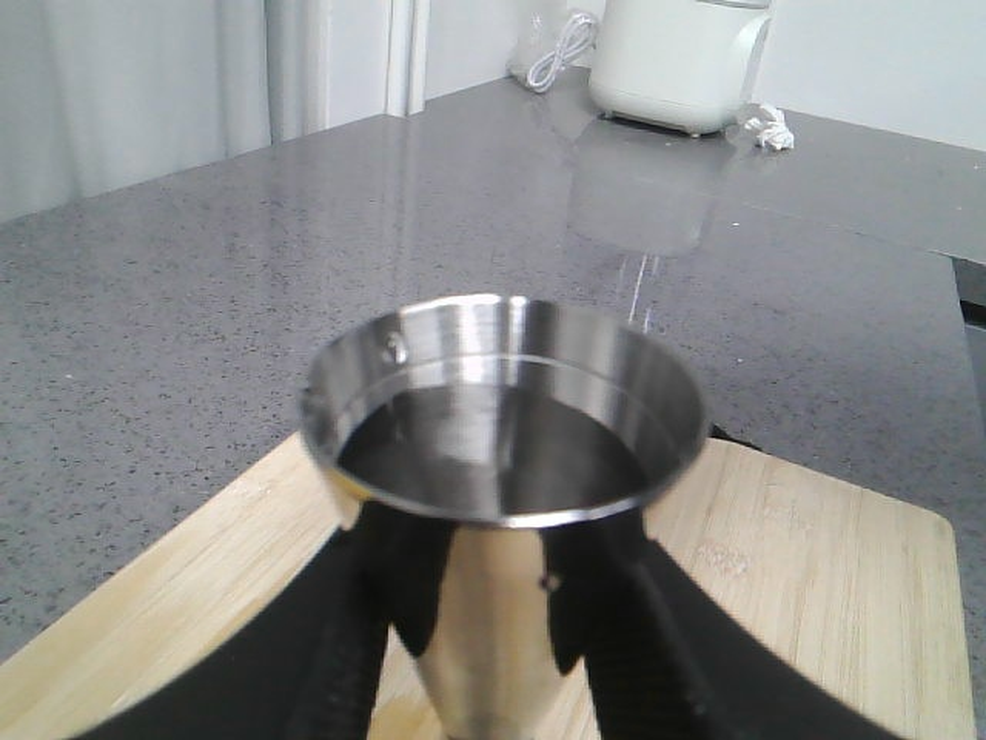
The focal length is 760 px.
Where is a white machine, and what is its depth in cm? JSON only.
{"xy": [675, 62], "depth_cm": 97.5}
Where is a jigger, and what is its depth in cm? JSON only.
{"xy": [495, 438], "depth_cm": 11.0}
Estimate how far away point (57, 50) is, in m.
0.54
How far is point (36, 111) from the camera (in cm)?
52.8
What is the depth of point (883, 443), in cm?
42.9
